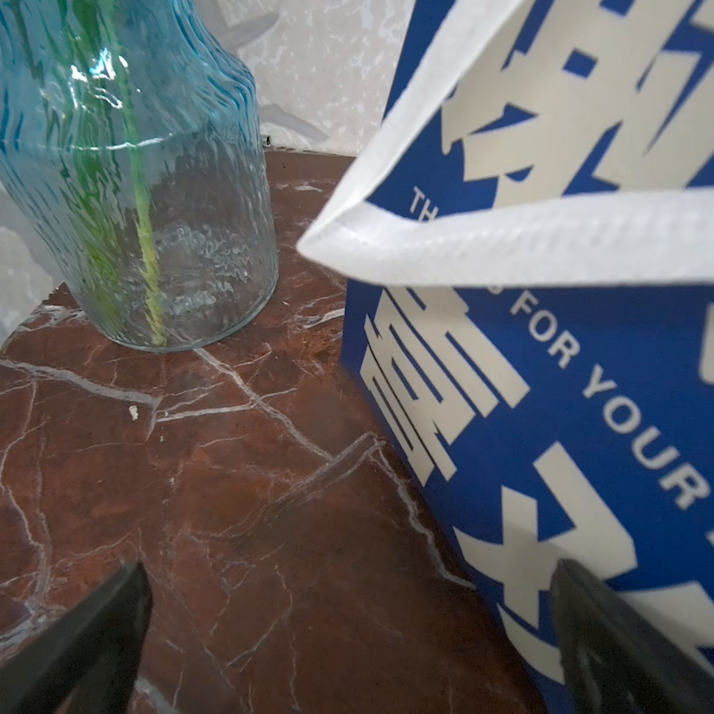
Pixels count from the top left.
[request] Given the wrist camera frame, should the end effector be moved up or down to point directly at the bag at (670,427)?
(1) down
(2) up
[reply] (2) up
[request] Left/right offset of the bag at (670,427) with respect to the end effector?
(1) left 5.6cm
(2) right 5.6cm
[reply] (2) right 5.6cm
